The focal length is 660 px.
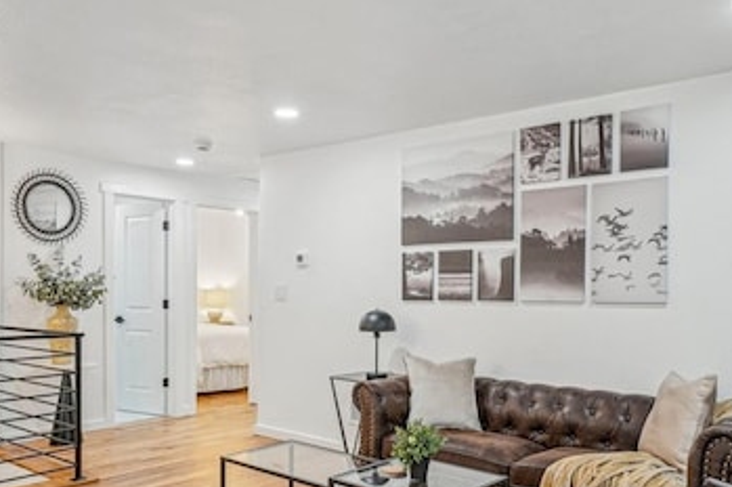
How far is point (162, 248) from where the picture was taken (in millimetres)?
6701

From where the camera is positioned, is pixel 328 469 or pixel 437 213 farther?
pixel 437 213

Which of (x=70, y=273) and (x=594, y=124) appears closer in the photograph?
(x=594, y=124)

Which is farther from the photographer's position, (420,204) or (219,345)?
(219,345)

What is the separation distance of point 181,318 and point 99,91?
125 inches

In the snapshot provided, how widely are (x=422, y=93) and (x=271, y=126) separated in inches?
52.0

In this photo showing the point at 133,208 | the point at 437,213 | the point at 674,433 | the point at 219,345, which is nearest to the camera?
the point at 674,433

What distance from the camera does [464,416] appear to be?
12.9ft

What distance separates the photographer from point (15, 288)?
558cm

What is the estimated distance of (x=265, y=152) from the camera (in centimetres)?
575

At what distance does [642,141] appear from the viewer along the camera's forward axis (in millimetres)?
3823

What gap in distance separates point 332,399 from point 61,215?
2974 mm

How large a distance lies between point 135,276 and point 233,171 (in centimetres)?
150

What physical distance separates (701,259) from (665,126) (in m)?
0.77

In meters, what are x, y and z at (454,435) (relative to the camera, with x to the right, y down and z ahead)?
(0.50, 1.10, 3.73)

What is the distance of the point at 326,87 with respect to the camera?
12.7ft

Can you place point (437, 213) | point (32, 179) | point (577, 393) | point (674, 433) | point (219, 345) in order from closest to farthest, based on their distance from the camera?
point (674, 433)
point (577, 393)
point (437, 213)
point (32, 179)
point (219, 345)

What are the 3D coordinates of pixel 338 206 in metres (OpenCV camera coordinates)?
(-0.22, -0.29, 5.33)

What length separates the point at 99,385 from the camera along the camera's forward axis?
6077 millimetres

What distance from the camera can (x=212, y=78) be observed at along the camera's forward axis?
373cm

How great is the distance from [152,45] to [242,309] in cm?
724

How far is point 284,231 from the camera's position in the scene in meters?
5.71

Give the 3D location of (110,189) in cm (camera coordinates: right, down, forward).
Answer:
(-243, -50, 626)
